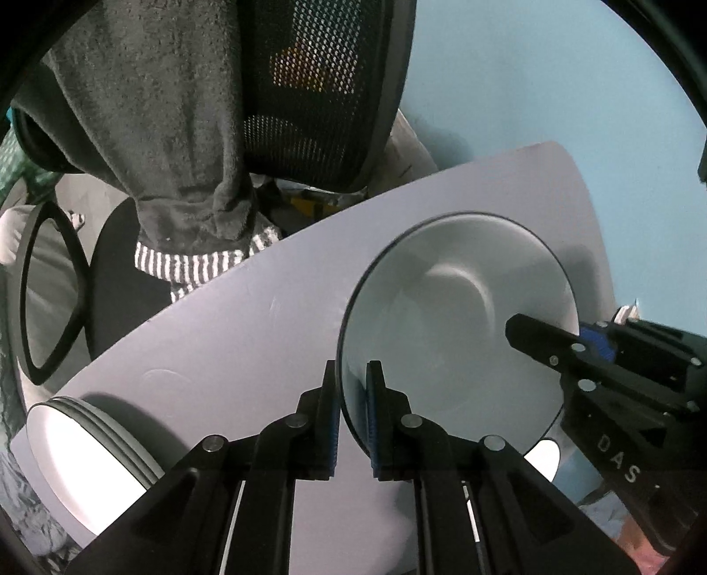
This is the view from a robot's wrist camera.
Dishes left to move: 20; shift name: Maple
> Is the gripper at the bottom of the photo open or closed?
It is open slightly, with a narrow gap between its two fingertips.
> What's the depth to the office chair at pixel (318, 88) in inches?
6.2 in
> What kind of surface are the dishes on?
A smooth grey tabletop
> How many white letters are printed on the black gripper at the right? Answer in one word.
Three
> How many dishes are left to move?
20 dishes
